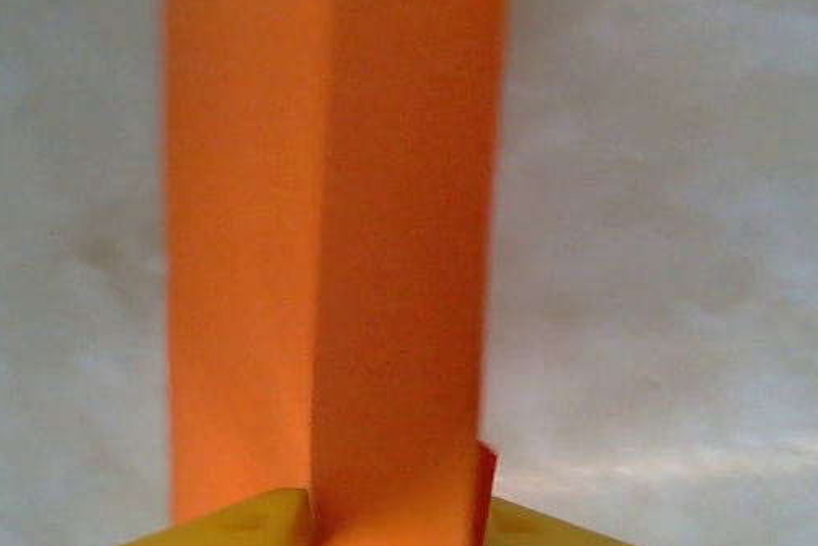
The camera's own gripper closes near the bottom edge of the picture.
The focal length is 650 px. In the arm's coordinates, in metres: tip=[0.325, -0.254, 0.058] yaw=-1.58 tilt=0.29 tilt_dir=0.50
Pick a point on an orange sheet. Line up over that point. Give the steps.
Orange sheet: pixel (333, 22)
Where the gripper would land: (381, 523)
Error right in the image ≈ -0.015 m
Error up in the image ≈ 0.076 m
Image right, in the arm's axes = (cos(yaw), sin(yaw)) = (cos(-1.58), sin(-1.58)) = (-0.009, -1.000)
Image up, in the arm's axes = (-sin(yaw), cos(yaw)) = (1.000, -0.009)
Move = error right × image right + error up × image up = -0.015 × (-0.009, -1.000) + 0.076 × (1.000, -0.009) = (0.076, 0.014) m
Goal = tip + move = (0.325, -0.254) + (0.076, 0.014) = (0.401, -0.240) m
Length of the move = √(0.076² + 0.014²) = 0.077 m
Already lined up (within 0.02 m)? 0.077 ≥ 0.02, so no
